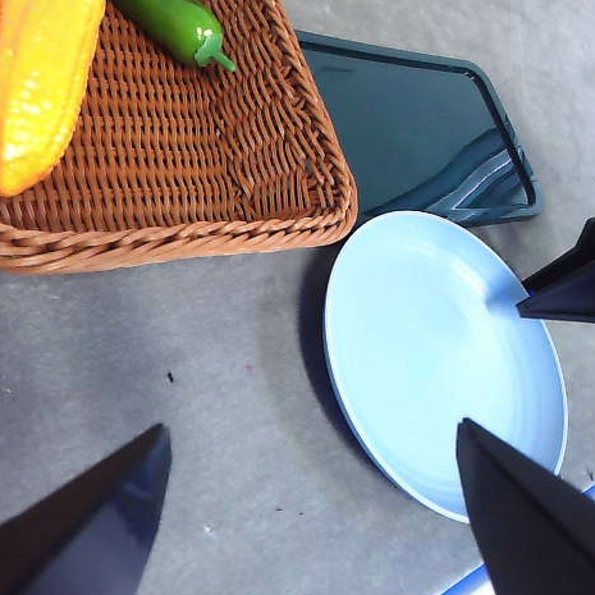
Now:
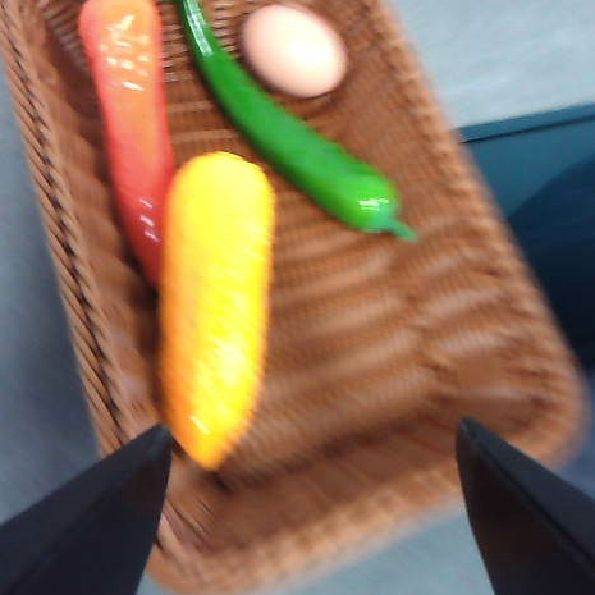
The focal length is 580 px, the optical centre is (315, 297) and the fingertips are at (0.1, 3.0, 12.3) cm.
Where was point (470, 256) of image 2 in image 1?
[281, 93]
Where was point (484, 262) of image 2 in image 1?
[292, 98]
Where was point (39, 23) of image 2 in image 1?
out of view
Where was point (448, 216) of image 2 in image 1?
[267, 60]
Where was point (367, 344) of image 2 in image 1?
[181, 165]
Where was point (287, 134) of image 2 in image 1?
out of view
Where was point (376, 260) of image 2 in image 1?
[200, 98]
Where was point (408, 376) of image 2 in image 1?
[216, 196]
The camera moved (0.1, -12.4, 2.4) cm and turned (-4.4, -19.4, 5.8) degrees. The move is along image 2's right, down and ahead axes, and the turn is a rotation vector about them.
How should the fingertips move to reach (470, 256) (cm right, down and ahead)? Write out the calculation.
Match in image 1: (281, 93)
Lens distortion: small
With the camera's turn undone = (281, 93) rotated by (4.4, 19.4, -5.8) degrees = (459, 28)
Shift in y = 28 − 256 = -228 px
Pixels from centre = 28 − 297 = -269 px
Depth = (focal length × move down − pixels from centre × move ahead) ÷ shift = (580 × (-12.4) − (-269) × 2.4) ÷ (-228) = (-7192 − (-645.6)) ÷ (-228) = -6546.4 ÷ (-228) = 28.7 cm
Right of the camera = (x − centre x) × depth ÷ focal length = (470 − 315) × 28.7 ÷ 580 = 7.7 cm
Down from the camera = (y − centre y) × depth ÷ focal length = (256 − 297) × 28.7 ÷ 580 = -2.0 cm
Offset = (right, down, depth) − fingertips = (7.7, -2.0, 28.7) − (0.1, 3.0, 12.3) = (7.6, -5.0, 16.4) cm
Is that point where the fingertips would close? no
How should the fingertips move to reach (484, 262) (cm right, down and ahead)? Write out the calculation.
Match in image 1: (292, 98)
Lens distortion: small
With the camera's turn undone = (292, 98) rotated by (4.4, 19.4, -5.8) degrees = (471, 30)
Shift in y = 30 − 262 = -232 px
Pixels from centre = 30 − 297 = -267 px
Depth = (focal length × move down − pixels from centre × move ahead) ÷ shift = (580 × (-12.4) − (-267) × 2.4) ÷ (-232) = (-7192 − (-640.8)) ÷ (-232) = -6551.2 ÷ (-232) = 28.2 cm
Right of the camera = (x − centre x) × depth ÷ focal length = (484 − 315) × 28.2 ÷ 580 = 8.2 cm
Down from the camera = (y − centre y) × depth ÷ focal length = (262 − 297) × 28.2 ÷ 580 = -1.7 cm
Offset = (right, down, depth) − fingertips = (8.2, -1.7, 28.2) − (0.1, 3.0, 12.3) = (8.1, -4.7, 15.9) cm
Is that point where the fingertips would close? no
